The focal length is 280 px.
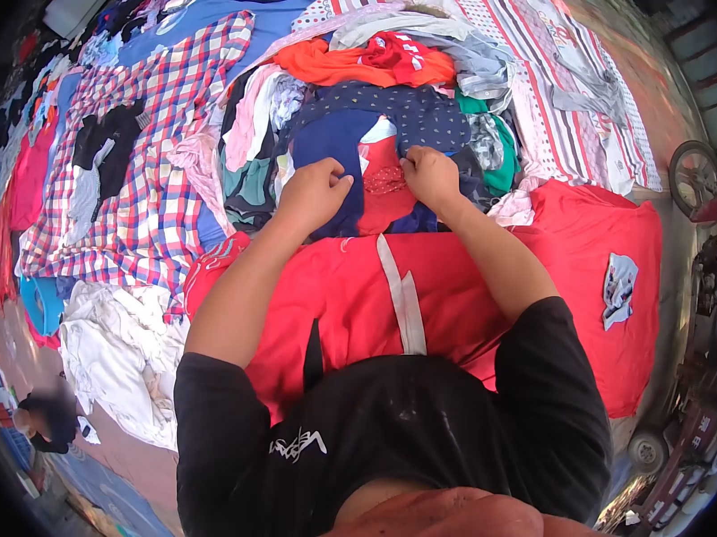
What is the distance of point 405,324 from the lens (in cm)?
50.0

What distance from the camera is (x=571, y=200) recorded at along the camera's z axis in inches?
32.55

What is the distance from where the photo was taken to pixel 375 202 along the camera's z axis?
60.5 cm

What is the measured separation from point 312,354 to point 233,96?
831mm

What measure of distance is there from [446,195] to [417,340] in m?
0.252

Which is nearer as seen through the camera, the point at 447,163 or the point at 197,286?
the point at 197,286

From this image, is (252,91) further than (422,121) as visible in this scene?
Yes

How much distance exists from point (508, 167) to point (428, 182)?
1.406 feet

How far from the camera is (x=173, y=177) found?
2.630 ft

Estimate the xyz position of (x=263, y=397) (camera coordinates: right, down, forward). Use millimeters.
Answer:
(-159, 216, 402)

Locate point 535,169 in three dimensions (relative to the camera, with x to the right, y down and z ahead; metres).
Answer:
(0.585, -0.323, 0.731)

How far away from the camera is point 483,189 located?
0.686m

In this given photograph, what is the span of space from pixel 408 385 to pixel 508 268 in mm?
214

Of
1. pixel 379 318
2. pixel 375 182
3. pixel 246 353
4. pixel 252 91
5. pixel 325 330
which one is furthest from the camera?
pixel 252 91

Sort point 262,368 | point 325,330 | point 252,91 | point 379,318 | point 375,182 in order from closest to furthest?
point 262,368 → point 325,330 → point 379,318 → point 375,182 → point 252,91

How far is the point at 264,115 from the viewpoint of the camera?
0.714 meters

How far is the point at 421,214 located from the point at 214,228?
66.2cm

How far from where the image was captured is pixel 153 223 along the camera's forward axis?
2.612ft

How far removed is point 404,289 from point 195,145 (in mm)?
839

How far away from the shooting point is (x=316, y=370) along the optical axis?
0.434m

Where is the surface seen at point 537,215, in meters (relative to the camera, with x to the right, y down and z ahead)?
(0.592, -0.169, 0.758)

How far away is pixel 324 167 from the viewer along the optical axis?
0.368 metres
